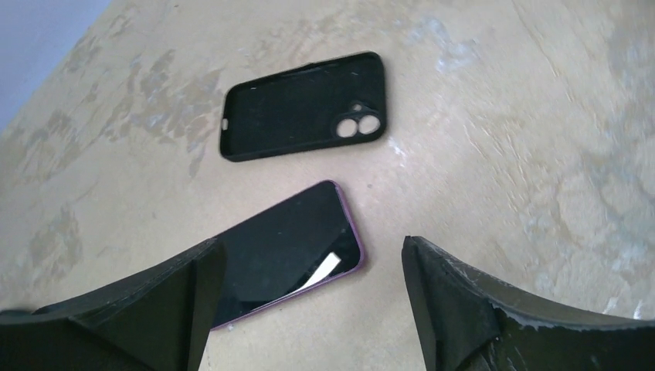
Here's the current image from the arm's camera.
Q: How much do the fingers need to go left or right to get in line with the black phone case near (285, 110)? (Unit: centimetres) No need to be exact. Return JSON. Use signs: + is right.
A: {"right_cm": -3}
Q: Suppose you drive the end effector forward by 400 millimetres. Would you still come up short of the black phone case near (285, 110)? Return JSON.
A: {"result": false}
